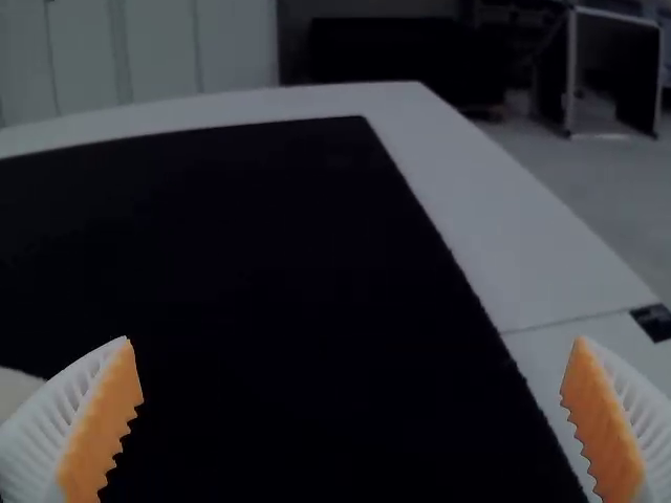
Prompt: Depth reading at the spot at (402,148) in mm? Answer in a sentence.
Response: Seen from the camera, the spot at (402,148) lies at a depth of 786 millimetres.

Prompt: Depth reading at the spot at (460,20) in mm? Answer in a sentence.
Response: Seen from the camera, the spot at (460,20) lies at a depth of 3875 millimetres.

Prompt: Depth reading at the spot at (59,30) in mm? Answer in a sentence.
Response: Seen from the camera, the spot at (59,30) lies at a depth of 2957 millimetres.

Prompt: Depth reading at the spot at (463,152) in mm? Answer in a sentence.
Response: Seen from the camera, the spot at (463,152) lies at a depth of 782 millimetres.

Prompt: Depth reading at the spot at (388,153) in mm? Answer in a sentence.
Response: Seen from the camera, the spot at (388,153) lies at a depth of 729 millimetres.

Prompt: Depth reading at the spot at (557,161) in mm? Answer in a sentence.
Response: Seen from the camera, the spot at (557,161) lies at a depth of 2783 millimetres.

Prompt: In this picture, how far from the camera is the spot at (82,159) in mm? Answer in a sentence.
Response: Seen from the camera, the spot at (82,159) lies at a depth of 748 millimetres.

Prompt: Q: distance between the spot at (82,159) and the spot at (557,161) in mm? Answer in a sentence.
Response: The distance from the spot at (82,159) to the spot at (557,161) is 2547 millimetres.

